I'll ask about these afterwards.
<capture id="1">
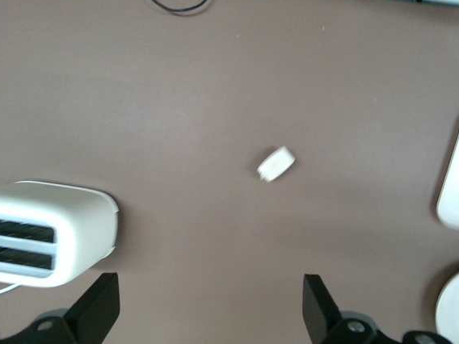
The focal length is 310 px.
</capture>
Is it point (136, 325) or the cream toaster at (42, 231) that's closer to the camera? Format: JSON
{"answer": "cream toaster at (42, 231)"}
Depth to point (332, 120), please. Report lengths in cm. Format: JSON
{"answer_cm": 58}
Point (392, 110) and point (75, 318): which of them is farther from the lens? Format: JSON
{"answer": "point (392, 110)"}
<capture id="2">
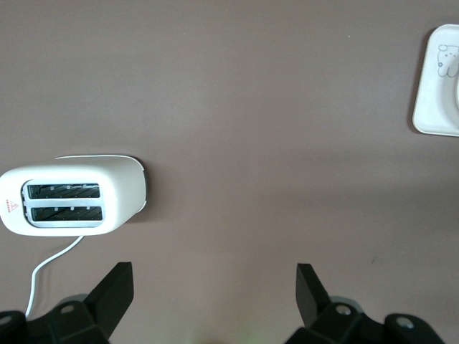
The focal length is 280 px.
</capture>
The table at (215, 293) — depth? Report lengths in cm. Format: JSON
{"answer_cm": 69}
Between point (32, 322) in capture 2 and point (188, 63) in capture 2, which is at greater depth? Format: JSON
{"answer": "point (188, 63) in capture 2"}
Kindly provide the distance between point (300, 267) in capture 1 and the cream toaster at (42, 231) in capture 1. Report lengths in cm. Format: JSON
{"answer_cm": 46}
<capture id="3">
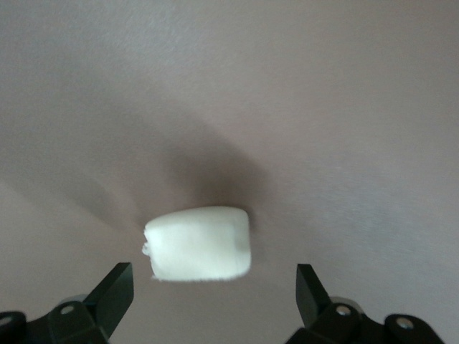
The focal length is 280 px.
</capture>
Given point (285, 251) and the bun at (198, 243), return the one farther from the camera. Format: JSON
{"answer": "point (285, 251)"}
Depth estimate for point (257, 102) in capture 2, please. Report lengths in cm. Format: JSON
{"answer_cm": 61}
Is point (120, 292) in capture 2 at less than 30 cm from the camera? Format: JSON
{"answer": true}
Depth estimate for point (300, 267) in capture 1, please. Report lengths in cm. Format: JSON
{"answer_cm": 61}
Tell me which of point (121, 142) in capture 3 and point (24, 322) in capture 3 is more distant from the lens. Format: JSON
{"answer": "point (121, 142) in capture 3"}
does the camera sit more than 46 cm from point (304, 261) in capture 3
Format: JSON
{"answer": false}
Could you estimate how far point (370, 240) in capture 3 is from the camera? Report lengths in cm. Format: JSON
{"answer_cm": 20}
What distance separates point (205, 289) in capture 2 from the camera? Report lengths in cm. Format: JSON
{"answer_cm": 69}
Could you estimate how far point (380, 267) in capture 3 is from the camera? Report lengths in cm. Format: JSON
{"answer_cm": 21}
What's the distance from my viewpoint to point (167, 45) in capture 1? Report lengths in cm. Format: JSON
{"answer_cm": 59}
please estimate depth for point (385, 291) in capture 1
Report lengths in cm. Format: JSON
{"answer_cm": 60}
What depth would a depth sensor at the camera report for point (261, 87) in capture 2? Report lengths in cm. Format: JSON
{"answer_cm": 60}
